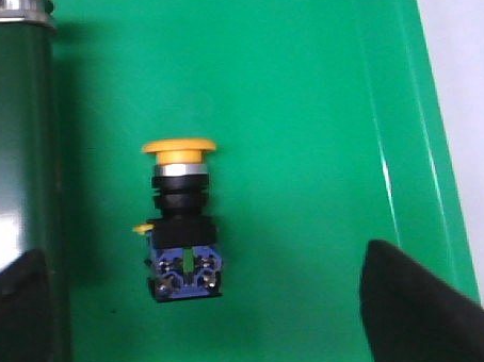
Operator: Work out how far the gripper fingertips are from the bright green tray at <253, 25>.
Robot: 22.6 centimeters.
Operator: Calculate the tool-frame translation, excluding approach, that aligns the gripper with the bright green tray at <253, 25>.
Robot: Right 2.5 centimeters / up 2.7 centimeters.
